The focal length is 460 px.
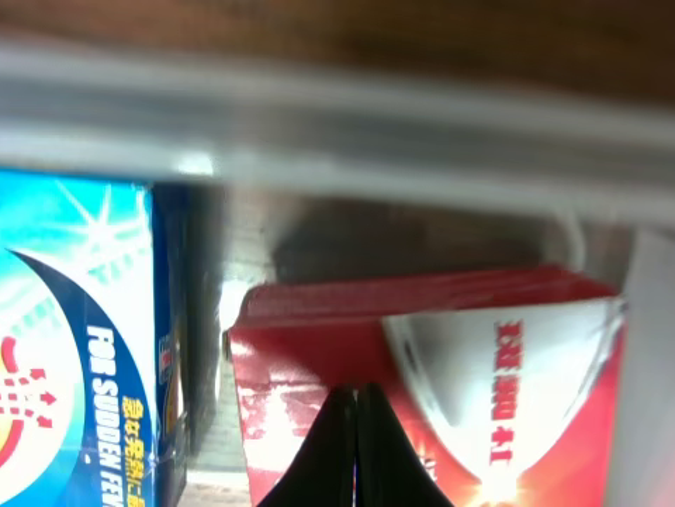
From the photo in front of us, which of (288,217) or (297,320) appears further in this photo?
(288,217)

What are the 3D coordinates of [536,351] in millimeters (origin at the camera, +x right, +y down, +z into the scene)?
(44, 21, 98)

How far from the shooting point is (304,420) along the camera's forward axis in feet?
0.33

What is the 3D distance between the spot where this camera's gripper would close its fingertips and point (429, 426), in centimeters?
1.9

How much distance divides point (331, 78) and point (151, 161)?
5.3 centimetres

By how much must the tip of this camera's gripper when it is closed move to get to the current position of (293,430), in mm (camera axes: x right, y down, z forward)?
(-13, 4, 6)

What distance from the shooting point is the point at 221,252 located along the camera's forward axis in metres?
0.13

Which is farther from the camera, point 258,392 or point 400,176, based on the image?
point 400,176

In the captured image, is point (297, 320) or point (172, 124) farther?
point (172, 124)

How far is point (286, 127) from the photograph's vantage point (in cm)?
12.1

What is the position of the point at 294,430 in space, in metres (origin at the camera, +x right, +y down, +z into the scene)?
(-0.009, 0.039, 0.100)

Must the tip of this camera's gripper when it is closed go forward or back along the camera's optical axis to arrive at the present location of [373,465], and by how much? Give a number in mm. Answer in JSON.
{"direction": "back", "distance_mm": 30}

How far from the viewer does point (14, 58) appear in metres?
0.12

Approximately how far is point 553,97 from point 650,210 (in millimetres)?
44

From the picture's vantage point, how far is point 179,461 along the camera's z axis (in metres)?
0.13

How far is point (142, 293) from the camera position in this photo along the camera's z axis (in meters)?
0.10

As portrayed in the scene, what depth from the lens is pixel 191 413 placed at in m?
0.14

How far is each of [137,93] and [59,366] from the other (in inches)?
2.75

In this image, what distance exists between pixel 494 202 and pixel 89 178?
99 mm

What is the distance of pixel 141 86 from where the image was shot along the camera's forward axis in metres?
0.12

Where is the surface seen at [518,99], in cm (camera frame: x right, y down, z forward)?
(4.8, -4.1, 11.8)

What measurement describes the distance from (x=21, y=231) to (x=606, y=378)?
13.1 cm

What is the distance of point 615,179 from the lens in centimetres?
12.4

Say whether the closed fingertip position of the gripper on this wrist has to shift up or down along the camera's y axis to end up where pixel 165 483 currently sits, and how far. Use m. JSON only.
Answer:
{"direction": "down", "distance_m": 0.026}

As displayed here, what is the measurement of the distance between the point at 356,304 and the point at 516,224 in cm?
5.4
